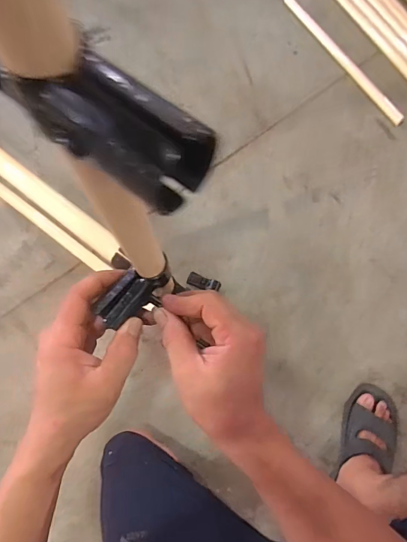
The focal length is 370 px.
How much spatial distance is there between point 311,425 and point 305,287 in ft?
1.054

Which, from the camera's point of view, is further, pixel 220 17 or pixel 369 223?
pixel 220 17

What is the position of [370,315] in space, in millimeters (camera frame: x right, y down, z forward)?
(400, 108, 892)

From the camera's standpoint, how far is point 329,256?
959mm

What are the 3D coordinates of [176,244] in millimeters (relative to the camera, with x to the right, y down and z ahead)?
(-70, -68, 962)

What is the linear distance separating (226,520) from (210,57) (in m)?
1.282

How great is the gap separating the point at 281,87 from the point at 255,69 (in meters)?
0.111

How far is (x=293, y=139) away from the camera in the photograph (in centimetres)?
110.3

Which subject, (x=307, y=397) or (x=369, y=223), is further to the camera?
(x=369, y=223)

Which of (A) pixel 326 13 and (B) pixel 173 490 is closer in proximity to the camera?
(B) pixel 173 490

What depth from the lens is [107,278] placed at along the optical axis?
1.106ft

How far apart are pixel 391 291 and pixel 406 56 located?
2.750 feet

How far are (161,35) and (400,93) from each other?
0.793 meters

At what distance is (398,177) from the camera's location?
1023 mm

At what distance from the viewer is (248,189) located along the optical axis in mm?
1026

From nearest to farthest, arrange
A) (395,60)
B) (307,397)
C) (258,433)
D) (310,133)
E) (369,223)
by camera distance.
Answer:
(258,433) < (307,397) < (369,223) < (310,133) < (395,60)

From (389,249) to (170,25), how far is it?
3.374 feet

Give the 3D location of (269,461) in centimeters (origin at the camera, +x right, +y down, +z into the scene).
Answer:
(5.2, 15.0, 29.0)

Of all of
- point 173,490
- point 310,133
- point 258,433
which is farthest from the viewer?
point 310,133

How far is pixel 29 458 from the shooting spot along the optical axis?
0.304 meters

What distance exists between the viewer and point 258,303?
2.988ft

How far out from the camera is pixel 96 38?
1265mm

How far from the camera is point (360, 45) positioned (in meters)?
1.223
